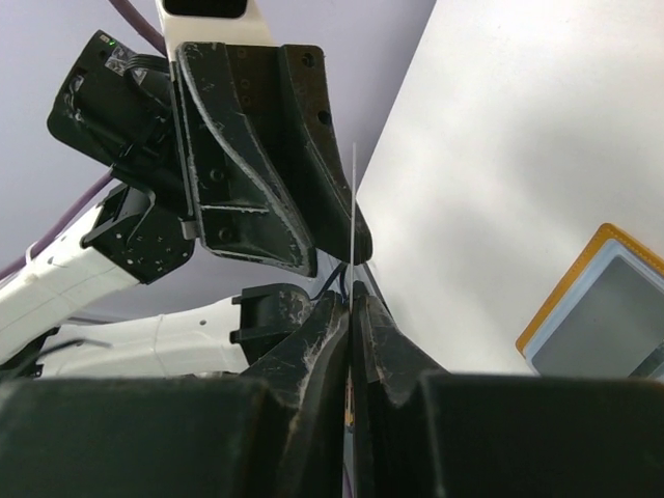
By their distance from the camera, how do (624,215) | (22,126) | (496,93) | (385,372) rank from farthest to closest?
(22,126)
(496,93)
(624,215)
(385,372)

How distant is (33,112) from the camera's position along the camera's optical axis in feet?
1.914

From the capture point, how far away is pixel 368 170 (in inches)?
25.69

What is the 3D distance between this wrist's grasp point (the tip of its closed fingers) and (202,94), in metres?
0.126

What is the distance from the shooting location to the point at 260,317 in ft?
1.457

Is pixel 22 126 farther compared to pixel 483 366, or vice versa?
pixel 22 126

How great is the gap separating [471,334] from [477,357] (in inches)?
0.80

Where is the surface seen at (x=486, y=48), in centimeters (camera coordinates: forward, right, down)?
(42.5, 15.1, -19.6)

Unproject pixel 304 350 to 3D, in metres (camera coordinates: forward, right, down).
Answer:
(0.094, -0.006, 0.021)

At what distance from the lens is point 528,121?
34.6cm

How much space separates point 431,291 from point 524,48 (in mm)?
229

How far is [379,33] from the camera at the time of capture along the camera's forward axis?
609 millimetres

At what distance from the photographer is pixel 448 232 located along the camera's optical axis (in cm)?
41.8

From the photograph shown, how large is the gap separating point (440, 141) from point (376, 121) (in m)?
0.218

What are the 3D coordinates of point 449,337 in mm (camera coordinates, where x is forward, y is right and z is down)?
(381, 102, 77)

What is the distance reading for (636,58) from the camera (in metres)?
0.264

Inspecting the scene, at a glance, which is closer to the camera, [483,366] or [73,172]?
[483,366]

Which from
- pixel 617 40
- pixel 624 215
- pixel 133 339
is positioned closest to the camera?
pixel 624 215

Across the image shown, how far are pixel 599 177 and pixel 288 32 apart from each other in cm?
45.9

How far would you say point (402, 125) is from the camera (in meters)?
0.575

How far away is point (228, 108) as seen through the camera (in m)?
0.211

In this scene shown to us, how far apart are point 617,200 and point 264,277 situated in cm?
59.2

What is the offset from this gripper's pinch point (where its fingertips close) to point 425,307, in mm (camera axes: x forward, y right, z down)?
(278, 84, 39)

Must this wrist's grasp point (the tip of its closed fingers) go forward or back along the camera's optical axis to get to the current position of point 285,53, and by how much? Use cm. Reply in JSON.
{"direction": "forward", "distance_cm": 8.1}

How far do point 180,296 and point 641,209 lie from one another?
26.29 inches

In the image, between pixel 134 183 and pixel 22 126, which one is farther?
pixel 22 126

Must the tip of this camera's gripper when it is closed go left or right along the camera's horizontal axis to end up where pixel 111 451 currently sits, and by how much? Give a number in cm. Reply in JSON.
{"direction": "left", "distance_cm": 2.2}
